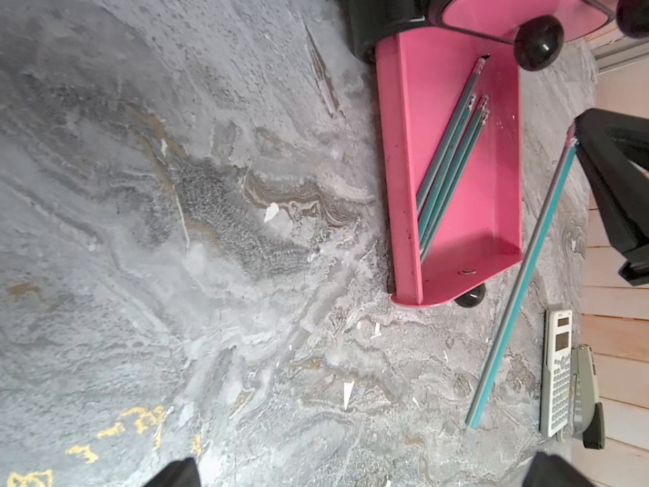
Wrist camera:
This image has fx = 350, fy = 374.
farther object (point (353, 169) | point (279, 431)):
point (353, 169)
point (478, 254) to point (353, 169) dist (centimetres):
15.8
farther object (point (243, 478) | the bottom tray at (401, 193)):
bottom tray at (401, 193)
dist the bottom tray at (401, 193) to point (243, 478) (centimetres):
19.0
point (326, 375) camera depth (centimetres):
23.6
